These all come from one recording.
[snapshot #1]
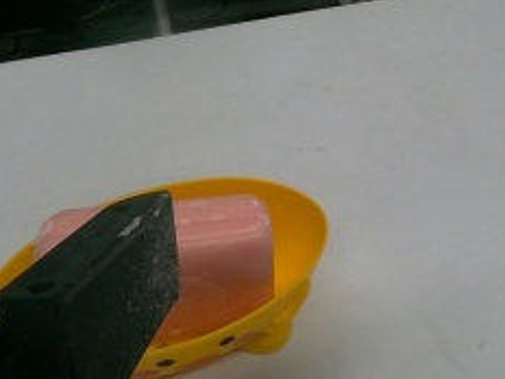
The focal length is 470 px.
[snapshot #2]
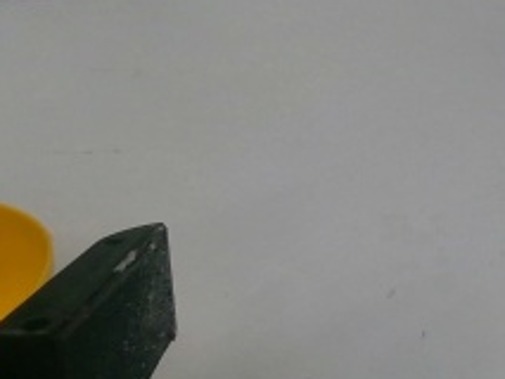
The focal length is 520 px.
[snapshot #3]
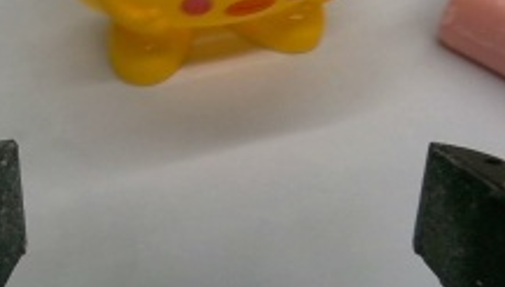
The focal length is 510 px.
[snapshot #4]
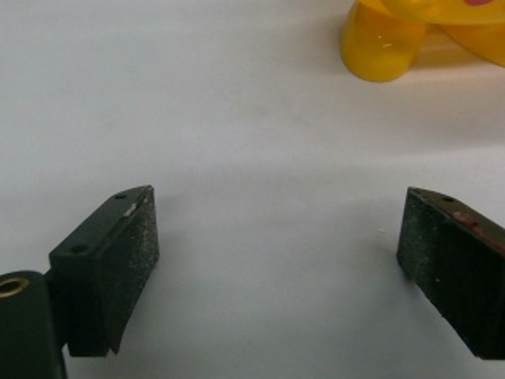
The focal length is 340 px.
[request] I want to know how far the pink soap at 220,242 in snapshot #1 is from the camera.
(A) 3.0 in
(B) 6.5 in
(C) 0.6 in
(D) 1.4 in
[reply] B
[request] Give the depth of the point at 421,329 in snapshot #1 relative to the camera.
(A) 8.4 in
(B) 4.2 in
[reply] A
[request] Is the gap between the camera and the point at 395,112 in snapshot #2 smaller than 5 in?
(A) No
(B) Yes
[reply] A
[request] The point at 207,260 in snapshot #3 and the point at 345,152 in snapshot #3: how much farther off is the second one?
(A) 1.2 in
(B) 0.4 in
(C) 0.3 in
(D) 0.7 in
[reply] A
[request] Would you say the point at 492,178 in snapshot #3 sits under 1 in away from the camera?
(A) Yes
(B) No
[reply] B
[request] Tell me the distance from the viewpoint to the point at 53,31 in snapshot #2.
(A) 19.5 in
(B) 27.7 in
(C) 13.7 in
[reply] C
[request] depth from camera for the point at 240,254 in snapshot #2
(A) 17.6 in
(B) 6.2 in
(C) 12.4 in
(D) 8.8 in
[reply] D
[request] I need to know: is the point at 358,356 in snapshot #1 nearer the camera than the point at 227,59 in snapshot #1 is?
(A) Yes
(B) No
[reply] A
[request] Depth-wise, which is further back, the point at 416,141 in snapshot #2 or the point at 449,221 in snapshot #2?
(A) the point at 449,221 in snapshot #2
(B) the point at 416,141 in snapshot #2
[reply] B
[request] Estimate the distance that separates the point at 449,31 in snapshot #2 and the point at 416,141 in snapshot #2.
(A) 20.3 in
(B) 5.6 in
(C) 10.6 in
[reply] B
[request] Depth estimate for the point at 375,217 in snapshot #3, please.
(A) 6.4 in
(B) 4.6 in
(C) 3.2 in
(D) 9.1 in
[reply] A
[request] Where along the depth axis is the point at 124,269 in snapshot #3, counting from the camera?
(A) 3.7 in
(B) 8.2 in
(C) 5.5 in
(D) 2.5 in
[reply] C
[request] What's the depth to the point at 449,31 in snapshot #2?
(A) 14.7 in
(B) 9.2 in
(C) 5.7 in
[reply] A
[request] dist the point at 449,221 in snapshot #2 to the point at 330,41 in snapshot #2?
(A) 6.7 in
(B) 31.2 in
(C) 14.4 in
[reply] A
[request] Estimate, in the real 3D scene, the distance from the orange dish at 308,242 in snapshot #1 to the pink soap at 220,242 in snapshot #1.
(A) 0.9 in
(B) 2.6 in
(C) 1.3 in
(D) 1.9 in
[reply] D
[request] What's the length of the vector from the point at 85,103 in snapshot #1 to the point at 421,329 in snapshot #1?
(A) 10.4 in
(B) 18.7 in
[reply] A
